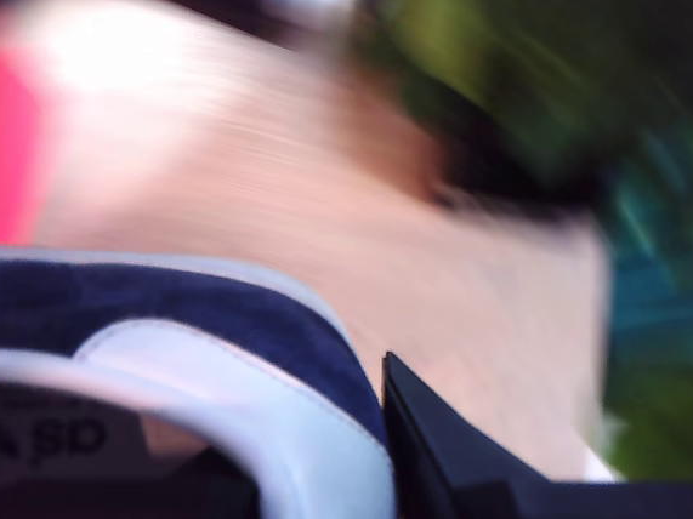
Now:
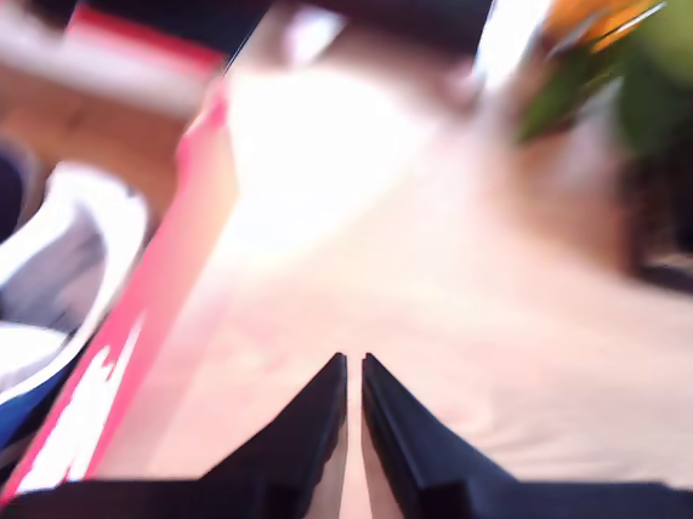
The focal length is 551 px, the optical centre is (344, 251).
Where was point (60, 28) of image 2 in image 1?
out of view
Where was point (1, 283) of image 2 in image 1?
out of view
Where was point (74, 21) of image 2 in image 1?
out of view
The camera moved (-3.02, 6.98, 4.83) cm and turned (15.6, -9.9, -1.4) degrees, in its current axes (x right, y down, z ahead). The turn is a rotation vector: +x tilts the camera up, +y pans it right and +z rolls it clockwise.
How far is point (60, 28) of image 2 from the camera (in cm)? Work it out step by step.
In image 1: out of view, so can't triangulate
Estimated depth ≈ 29.2 cm
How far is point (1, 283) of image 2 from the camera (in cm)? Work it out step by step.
In image 1: out of view, so can't triangulate
Estimated depth ≈ 27.3 cm
